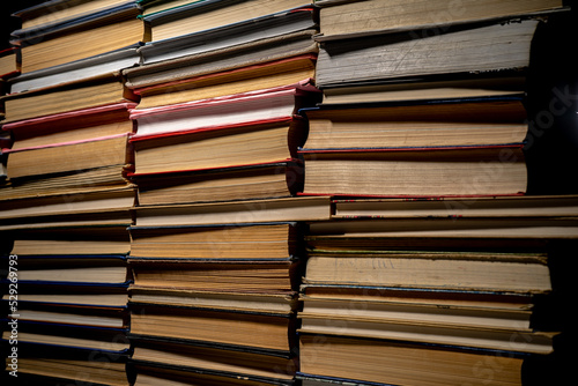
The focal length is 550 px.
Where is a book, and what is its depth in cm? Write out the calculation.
Position in the image: (430, 269)
Edge pixels: (308, 267), (548, 274)
Apparent size = √((548 - 308)² + (274 - 267)²) = 240 px
Actual size ≈ 14.0 cm
Depth = focal length × actual size / apparent size = 550 × 14.0 / 240 = 32.1 cm
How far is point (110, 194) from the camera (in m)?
0.41
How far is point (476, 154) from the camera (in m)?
0.31
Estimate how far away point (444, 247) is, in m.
0.32
